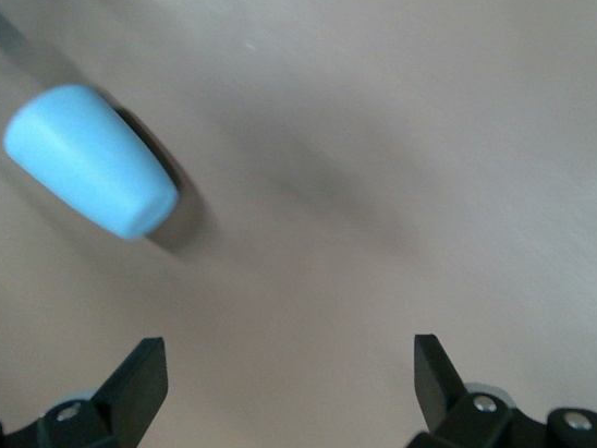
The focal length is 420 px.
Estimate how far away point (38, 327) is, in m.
0.376
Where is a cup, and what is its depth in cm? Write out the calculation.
Location: (87, 159)
Endpoints: (30, 102), (157, 228)
Span in pixels = √((157 − 30)² + (228 − 102)²) = 179 px
Actual span ≈ 12.1 cm
Distance = focal length × actual span / span in pixels = 420 × 12.1 / 179 = 28.4 cm
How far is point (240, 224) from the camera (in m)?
0.323
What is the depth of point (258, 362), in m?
0.324
